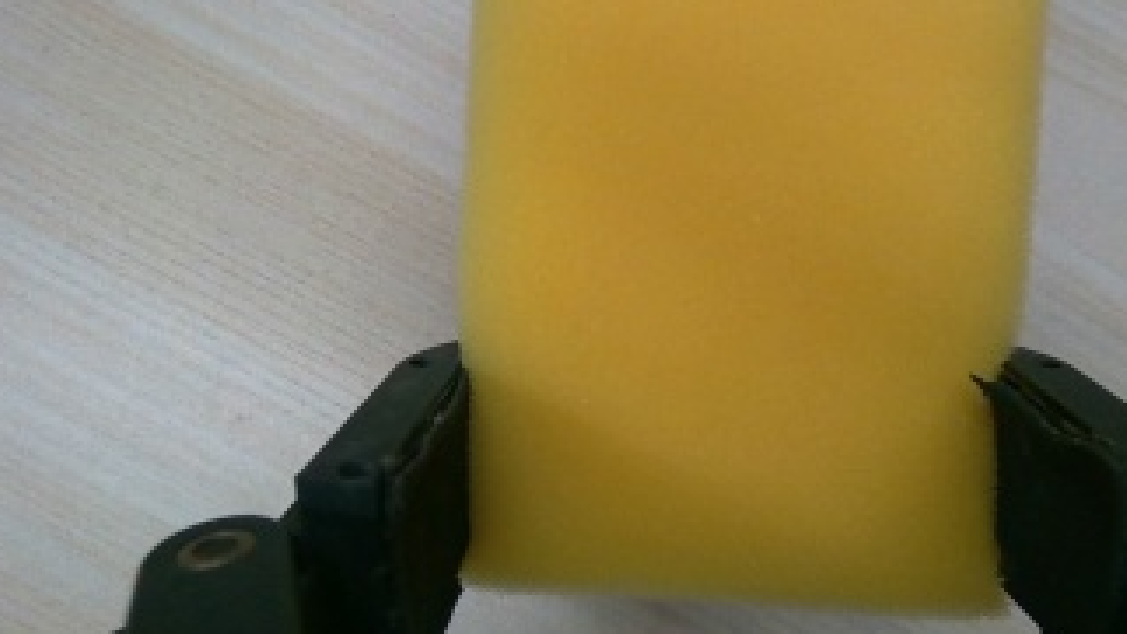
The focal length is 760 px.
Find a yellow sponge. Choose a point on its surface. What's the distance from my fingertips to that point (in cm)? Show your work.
Where the fingertips would meet: pixel (720, 387), depth ≈ 11.2 cm
Yellow sponge: pixel (757, 82), depth ≈ 9.0 cm
Ahead = object depth - fingertip depth = 9.0 - 11.2 = -2.2 cm
Right of the fingertips ≈ 0.3 cm
Down from the fingertips ≈ -3.7 cm
Straight-line distance = sqrt(ahead^2 + right^2 + down^2) = sqrt((-2.2)^2 + 0.3^2 + (-3.7)^2) = 4.3 cm
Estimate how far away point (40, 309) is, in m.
0.142
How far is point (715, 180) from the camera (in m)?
0.090
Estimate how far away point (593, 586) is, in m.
0.094
